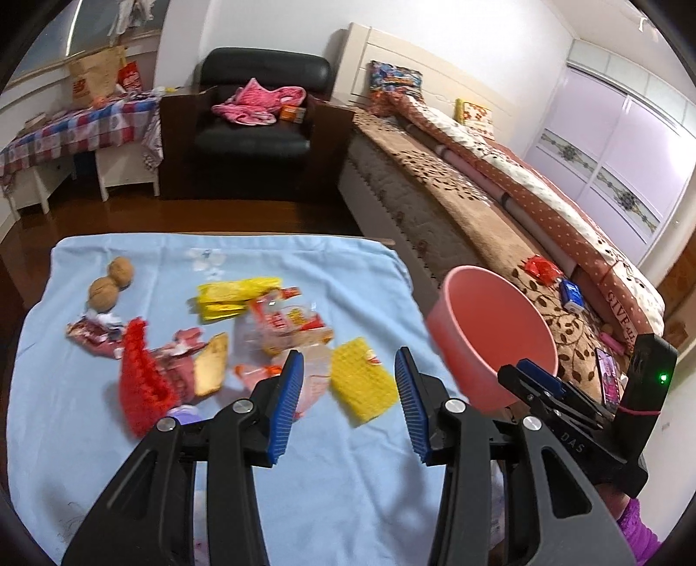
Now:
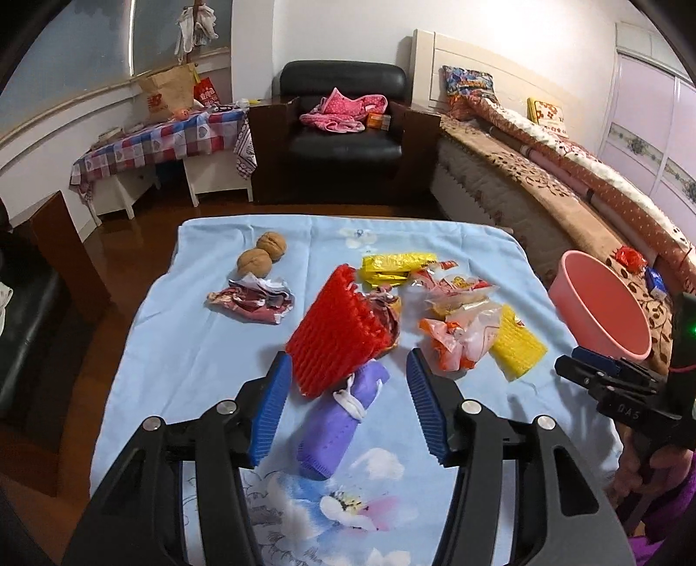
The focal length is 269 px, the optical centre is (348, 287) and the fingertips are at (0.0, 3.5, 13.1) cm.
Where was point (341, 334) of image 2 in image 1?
[135, 391]
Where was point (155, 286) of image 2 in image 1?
[30, 316]
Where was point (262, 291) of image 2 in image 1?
[102, 327]
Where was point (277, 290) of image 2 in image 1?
[114, 325]
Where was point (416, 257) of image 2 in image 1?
[255, 284]
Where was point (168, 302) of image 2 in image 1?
[39, 333]
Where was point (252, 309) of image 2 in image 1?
[96, 344]
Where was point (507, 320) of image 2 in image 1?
[358, 357]
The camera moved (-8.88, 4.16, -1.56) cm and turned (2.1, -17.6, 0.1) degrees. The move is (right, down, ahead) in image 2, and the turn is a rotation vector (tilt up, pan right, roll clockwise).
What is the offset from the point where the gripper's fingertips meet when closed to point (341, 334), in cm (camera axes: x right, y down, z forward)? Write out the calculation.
Match in image 1: (135, 391)
Lens distortion: too large to triangulate
Depth by eye ≈ 16.8 cm
Right of the camera = (x - centre x) × depth / focal length = (341 - 348) × 16.8 / 269 = -0.4 cm
Down from the camera = (y - centre y) × depth / focal length = (334 - 287) × 16.8 / 269 = 2.9 cm
From the fingertips = (right, down, depth) - fingertips = (-0.4, 2.9, 16.8) - (0.0, 3.5, 13.1) = (-0.4, -0.6, 3.7) cm
If I closed now, would that point be between the fingertips? no
